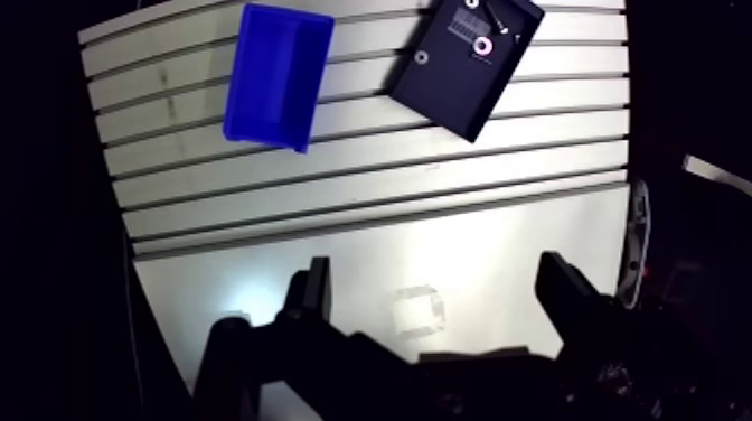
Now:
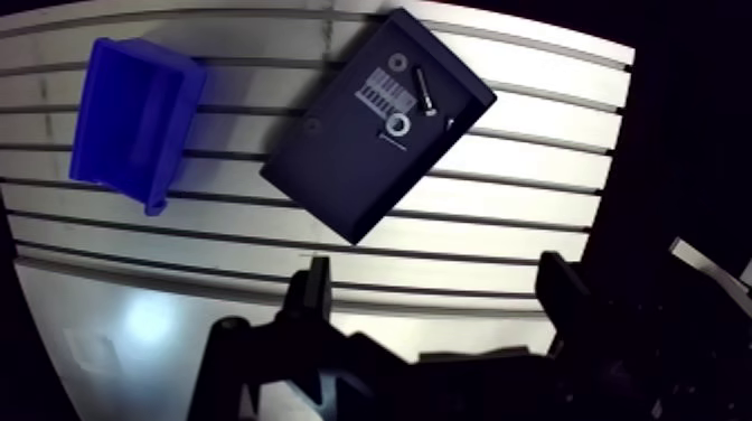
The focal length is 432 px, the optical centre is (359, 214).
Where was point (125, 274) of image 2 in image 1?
[262, 235]
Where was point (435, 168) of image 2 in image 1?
[514, 75]
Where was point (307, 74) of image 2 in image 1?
[410, 21]
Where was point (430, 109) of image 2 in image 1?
[502, 28]
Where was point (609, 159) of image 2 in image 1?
[626, 49]
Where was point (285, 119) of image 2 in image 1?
[399, 57]
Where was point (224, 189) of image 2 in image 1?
[354, 126]
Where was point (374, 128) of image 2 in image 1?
[465, 51]
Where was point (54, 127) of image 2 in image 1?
[177, 108]
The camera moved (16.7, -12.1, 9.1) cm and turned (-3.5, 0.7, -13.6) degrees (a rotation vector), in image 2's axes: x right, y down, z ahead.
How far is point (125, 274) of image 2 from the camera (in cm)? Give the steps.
Match in image 1: (262, 235)
Lens distortion: too large to triangulate
Estimated depth ≈ 50.7 cm
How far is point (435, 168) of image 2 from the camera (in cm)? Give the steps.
Match in image 1: (514, 75)
Lens distortion: too large to triangulate
Estimated depth ≈ 44.4 cm
